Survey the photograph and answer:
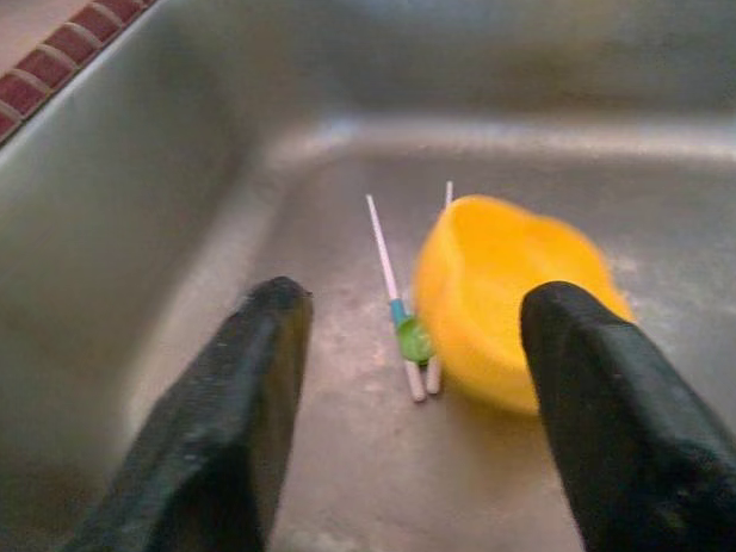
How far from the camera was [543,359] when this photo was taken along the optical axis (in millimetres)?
90

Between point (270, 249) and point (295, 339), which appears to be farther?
point (270, 249)

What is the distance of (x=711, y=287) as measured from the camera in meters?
0.260

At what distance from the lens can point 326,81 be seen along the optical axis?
1.057 feet

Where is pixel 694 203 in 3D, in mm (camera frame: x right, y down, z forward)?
(194, -43, 282)

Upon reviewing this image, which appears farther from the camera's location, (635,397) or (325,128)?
(325,128)

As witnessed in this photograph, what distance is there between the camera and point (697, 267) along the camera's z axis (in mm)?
267

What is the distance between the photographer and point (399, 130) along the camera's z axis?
336mm

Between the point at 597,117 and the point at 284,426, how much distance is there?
0.968ft

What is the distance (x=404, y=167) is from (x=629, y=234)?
14.9 cm

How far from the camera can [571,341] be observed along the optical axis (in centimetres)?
7.7

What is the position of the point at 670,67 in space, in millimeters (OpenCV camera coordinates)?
(165, -113, 257)

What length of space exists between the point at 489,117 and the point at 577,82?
0.186 ft

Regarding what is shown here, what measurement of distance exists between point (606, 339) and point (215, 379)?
0.057 m

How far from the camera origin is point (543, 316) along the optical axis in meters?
0.090

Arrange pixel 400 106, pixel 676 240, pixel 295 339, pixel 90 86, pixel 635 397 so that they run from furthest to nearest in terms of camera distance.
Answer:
pixel 400 106
pixel 676 240
pixel 90 86
pixel 295 339
pixel 635 397

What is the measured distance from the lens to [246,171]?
33.3 centimetres
